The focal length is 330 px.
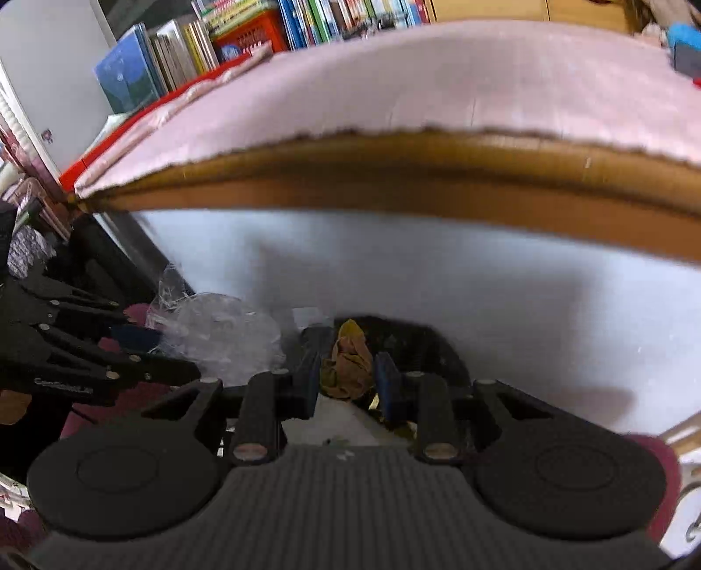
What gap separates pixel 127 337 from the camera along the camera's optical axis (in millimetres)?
201

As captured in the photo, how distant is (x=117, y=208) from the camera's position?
1.468 ft

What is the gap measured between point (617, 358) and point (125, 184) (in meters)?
0.580

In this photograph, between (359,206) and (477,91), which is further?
(359,206)

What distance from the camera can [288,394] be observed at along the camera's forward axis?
0.297ft

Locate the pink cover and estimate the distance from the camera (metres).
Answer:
[437,82], 0.176 metres

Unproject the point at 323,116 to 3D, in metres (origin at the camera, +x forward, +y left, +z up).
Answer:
(0.183, 0.015, 0.100)

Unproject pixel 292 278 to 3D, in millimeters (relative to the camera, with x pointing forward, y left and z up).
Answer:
(401, 67, 2)

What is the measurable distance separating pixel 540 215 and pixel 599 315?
141mm

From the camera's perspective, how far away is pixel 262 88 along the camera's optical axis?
335 millimetres

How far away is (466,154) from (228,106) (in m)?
0.305

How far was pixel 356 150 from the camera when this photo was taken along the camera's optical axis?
0.547 feet

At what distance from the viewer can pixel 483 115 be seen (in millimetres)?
129

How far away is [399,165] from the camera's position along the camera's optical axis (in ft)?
0.531

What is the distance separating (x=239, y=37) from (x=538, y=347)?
951 mm

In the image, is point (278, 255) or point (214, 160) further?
point (278, 255)

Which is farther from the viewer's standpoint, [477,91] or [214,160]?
[214,160]

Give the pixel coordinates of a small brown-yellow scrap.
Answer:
(349, 364)

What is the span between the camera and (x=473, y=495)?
43mm
